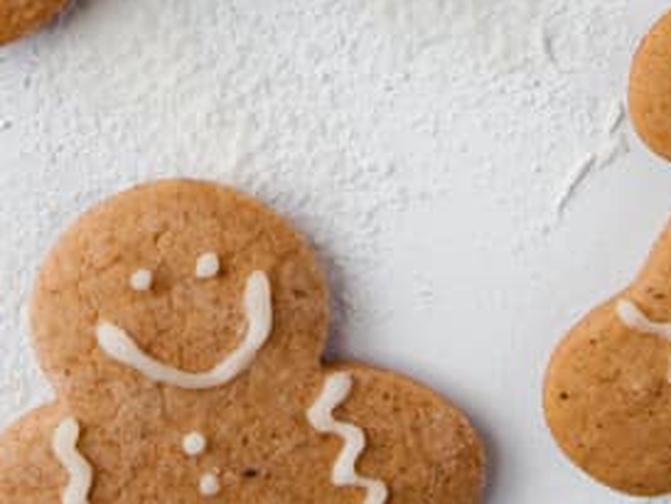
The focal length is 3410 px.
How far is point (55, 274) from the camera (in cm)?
39.6
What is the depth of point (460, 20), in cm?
39.9
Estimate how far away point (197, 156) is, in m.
0.40
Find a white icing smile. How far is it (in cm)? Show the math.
Location: (219, 365)
Opposite edges: (104, 357), (269, 325)
Size in pixels = √((269 − 104)² + (357 − 325)²) = 168 px
Actual size ≈ 1.9 cm
Distance from the camera = focal length × actual size ÷ size in pixels = 3410 × 1.9 ÷ 168 = 38.6 cm
